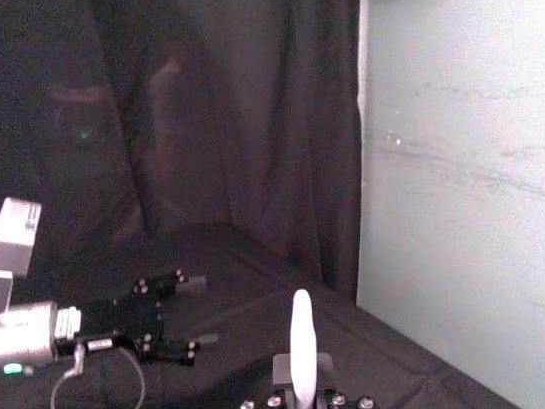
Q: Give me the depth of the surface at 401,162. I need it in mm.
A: Looks like 845 mm.
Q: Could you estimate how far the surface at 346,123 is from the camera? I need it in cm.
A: 87.3 cm or so.
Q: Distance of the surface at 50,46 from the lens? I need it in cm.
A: It's roughly 67.8 cm from the lens.
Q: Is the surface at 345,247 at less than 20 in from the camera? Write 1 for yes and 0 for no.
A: 0
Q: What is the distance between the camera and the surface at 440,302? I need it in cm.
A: Estimated at 84.3 cm.
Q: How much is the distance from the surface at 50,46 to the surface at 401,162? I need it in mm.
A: I'd say 699 mm.
